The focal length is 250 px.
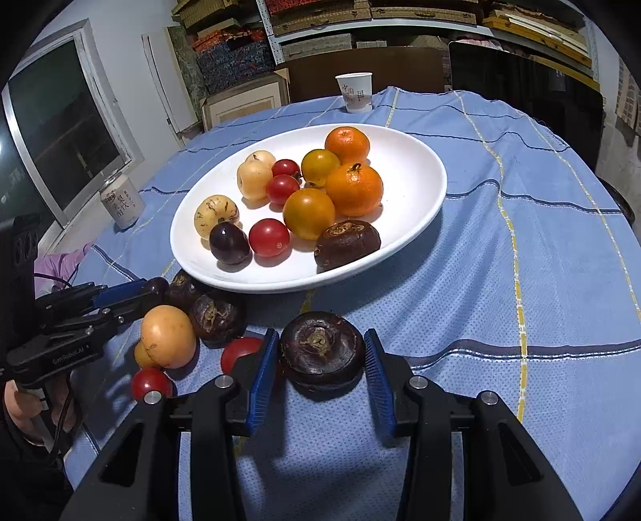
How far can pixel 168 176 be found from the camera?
1.358 ft

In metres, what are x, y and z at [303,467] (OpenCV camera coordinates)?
(-0.009, 0.098, 0.096)

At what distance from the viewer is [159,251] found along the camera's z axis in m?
0.25

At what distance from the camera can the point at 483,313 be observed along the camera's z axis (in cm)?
12.4

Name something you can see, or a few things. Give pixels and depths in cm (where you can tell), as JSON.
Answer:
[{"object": "brown water chestnut", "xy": [323, 346]}, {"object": "drink can", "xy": [121, 204], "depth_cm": 29.5}, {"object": "paper cup", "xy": [354, 92], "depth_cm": 38.4}, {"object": "white plate", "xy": [416, 192], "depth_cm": 18.9}]

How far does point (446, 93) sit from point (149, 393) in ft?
2.39

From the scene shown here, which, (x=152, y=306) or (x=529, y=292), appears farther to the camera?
(x=152, y=306)

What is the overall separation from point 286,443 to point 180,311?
0.11 m

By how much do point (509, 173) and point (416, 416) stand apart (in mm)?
281

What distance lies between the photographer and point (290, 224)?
0.573 ft

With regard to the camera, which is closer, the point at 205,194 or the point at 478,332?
the point at 478,332

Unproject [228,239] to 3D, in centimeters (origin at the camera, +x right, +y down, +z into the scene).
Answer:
(-6.7, -2.4, 16.6)

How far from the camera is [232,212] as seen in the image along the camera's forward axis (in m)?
0.20

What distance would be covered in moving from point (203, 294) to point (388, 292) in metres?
0.13

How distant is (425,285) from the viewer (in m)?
0.15

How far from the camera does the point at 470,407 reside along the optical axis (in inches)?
2.53

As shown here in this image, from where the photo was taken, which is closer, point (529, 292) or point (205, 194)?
point (529, 292)

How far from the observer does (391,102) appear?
43.4 cm
